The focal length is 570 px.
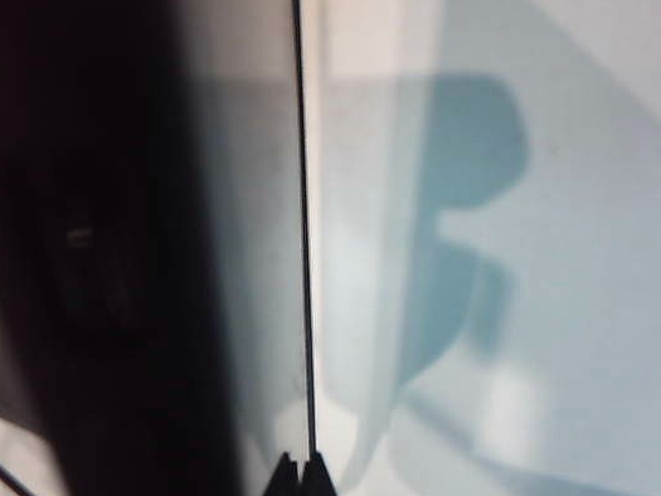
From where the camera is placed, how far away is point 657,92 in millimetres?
99

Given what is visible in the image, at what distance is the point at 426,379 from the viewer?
15.1 centimetres

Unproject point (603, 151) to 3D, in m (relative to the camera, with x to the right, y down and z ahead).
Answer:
(0.051, -0.018, 0.107)

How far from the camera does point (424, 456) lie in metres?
0.163

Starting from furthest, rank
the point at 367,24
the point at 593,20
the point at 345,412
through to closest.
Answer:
the point at 345,412, the point at 367,24, the point at 593,20

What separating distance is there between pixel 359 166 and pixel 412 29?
3.2 cm

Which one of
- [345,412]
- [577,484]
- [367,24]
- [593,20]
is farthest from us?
[345,412]

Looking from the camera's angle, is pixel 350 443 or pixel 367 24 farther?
pixel 350 443

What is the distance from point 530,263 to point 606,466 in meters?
0.054

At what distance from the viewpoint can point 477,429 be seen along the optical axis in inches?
5.87

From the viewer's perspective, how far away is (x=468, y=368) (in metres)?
0.142

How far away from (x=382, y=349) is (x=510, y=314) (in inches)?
1.51

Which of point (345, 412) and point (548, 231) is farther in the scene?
point (345, 412)

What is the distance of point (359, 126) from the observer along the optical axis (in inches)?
5.10

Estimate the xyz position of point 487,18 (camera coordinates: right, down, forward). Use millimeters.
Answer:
(29, -43, 107)

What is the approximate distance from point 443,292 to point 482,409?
0.034 m

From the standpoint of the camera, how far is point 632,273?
0.113 meters

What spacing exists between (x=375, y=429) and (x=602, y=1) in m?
0.123

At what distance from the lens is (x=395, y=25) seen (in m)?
0.116

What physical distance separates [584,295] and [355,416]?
0.079 meters

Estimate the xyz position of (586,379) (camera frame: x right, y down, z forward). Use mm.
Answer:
(57, 29, 127)

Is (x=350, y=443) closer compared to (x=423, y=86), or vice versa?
(x=423, y=86)

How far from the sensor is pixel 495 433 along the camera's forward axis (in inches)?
5.78
